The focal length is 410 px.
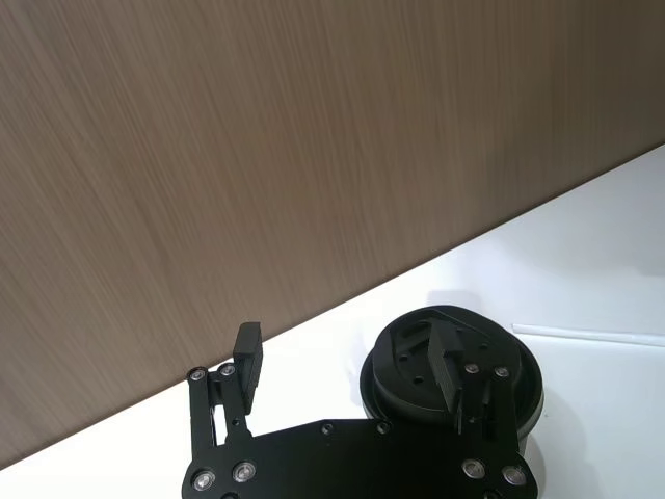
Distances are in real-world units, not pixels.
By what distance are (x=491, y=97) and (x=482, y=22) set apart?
7.8 centimetres

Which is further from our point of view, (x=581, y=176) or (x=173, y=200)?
(x=581, y=176)

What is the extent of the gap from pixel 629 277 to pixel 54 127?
0.51 m

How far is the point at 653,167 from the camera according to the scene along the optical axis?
56.9 centimetres

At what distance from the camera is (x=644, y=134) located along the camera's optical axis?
0.59 metres

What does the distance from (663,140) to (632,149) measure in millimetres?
72

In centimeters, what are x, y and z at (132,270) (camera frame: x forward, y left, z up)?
(35.3, 17.3, -1.7)

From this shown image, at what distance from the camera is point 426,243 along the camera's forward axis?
490mm

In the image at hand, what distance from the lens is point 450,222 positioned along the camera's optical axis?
1.625 ft

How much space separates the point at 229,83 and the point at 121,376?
28.3cm

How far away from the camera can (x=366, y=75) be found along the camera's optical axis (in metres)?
0.38

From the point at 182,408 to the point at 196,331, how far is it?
71 mm

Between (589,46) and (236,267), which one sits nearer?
(236,267)

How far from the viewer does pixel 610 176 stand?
22.62 inches

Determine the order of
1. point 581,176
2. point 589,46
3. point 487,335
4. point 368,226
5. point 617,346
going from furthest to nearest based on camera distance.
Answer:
point 581,176 > point 589,46 > point 368,226 > point 617,346 > point 487,335

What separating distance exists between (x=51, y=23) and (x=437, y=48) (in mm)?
326

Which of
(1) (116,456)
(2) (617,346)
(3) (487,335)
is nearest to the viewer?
(3) (487,335)

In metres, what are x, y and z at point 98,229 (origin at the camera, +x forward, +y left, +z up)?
(0.330, 0.190, 0.018)

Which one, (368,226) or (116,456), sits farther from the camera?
(368,226)

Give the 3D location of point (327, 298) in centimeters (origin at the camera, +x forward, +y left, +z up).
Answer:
(45.3, 0.4, -5.2)

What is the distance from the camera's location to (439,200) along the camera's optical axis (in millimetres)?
475

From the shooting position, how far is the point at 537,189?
54.1cm

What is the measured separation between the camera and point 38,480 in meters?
0.34
